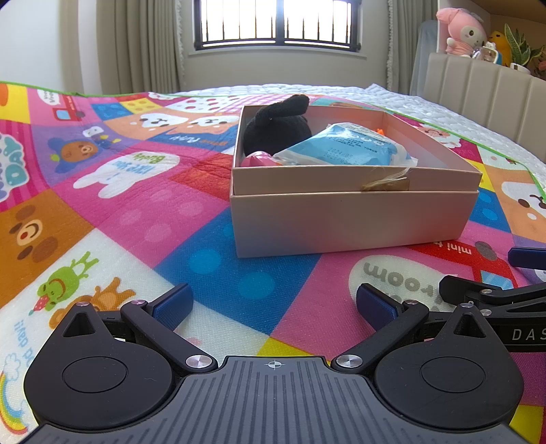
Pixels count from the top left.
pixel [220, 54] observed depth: 64.2 inches
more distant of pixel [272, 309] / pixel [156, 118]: pixel [156, 118]
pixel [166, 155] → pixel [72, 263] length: 8.6 inches
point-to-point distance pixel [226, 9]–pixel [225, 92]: 51.9 inches
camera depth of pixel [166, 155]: 13.2 inches
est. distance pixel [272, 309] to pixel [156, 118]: 22.8 inches
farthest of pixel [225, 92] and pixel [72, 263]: pixel [225, 92]
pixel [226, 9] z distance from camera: 57.2 inches
